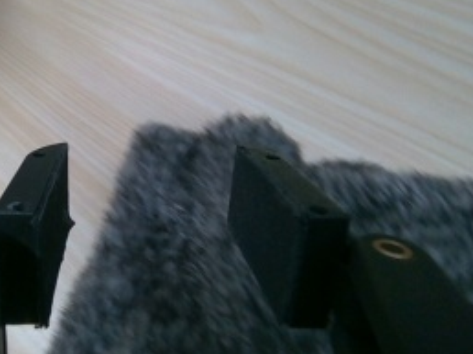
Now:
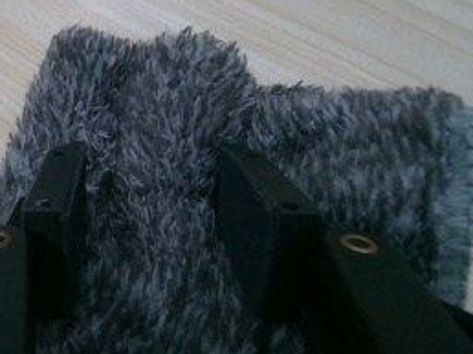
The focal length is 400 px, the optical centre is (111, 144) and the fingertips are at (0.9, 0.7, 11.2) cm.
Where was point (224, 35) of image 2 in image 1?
[291, 114]
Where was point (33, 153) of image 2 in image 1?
[125, 226]
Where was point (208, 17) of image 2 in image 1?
[275, 96]
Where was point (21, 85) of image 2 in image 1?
[116, 158]
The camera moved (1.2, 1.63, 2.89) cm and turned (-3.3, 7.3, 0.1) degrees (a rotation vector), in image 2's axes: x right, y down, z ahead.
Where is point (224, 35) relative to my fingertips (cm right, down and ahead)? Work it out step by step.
Same point in image 1: (291, 114)
Lens distortion: small
Without the rotation = (291, 114) rotated by (3.3, -7.3, -0.1) degrees = (234, 92)
Shift in y = 92 - 35 = 57 px
Pixels from centre = 92 - 144 = -52 px
Depth = (focal length * move down - pixels from centre * move ahead) / shift = (400 * 1.63 - (-52) * 2.89) / 57 = (652 - (-150.28)) / 57 = 802.28 / 57 = 14.1 cm
Right of the camera = (x - centre x) * depth / focal length = (224 - 111) * 14.1 / 400 = 4.0 cm
Down from the camera = (y - centre y) * depth / focal length = (35 - 144) * 14.1 / 400 = -3.8 cm
Offset = (right, down, depth) - fingertips = (4.0, -3.8, 14.1) - (0.9, 0.7, 11.2) = (3.1, -4.5, 2.9) cm
Between the fingers? no
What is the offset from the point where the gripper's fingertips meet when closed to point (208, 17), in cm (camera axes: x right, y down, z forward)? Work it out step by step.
Same point in image 1: (275, 96)
Lens distortion: small
Without the rotation = (275, 96) rotated by (3.3, -7.3, -0.1) degrees = (219, 75)
Shift in y = 75 - 17 = 58 px
Pixels from centre = 75 - 144 = -69 px
Depth = (focal length * move down - pixels from centre * move ahead) / shift = (400 * 1.63 - (-69) * 2.89) / 58 = (652 - (-199.41)) / 58 = 851.41 / 58 = 14.7 cm
Right of the camera = (x - centre x) * depth / focal length = (208 - 111) * 14.7 / 400 = 3.6 cm
Down from the camera = (y - centre y) * depth / focal length = (17 - 144) * 14.7 / 400 = -4.7 cm
Offset = (right, down, depth) - fingertips = (3.6, -4.7, 14.7) - (0.9, 0.7, 11.2) = (2.7, -5.4, 3.5) cm
Between the fingers? no
